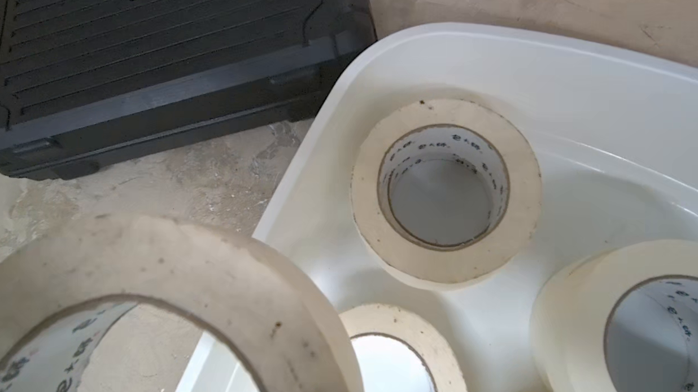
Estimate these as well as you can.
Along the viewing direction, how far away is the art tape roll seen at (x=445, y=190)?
It's roughly 12.2 inches from the lens.
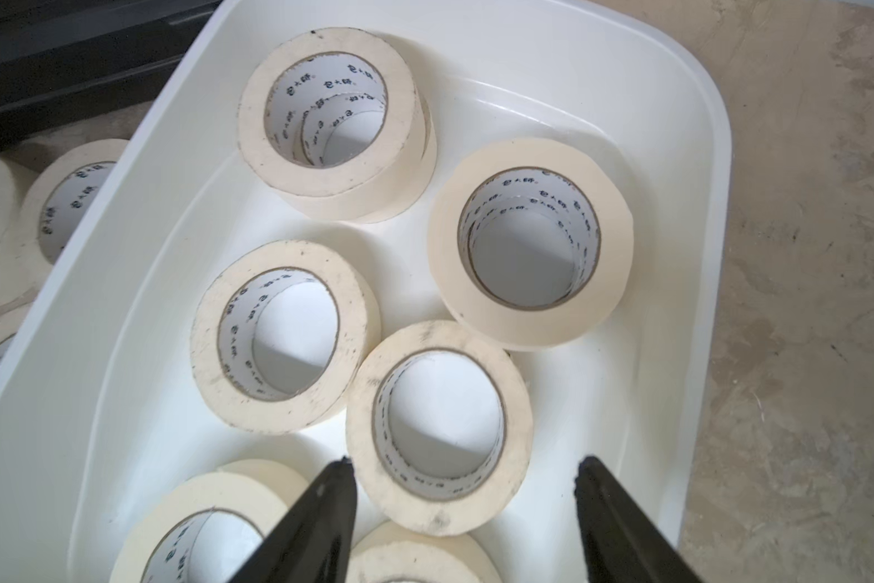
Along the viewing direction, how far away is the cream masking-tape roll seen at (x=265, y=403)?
It's roughly 9.1 inches from the lens.
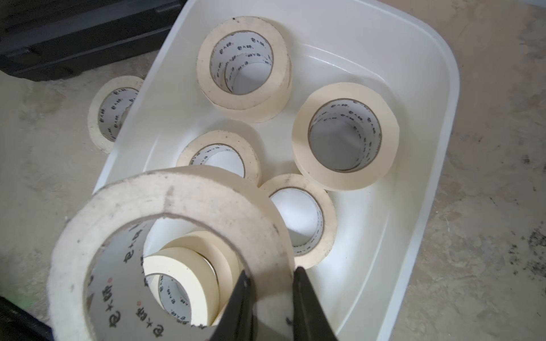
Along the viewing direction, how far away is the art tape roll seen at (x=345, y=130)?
It's roughly 11.3 inches from the lens.
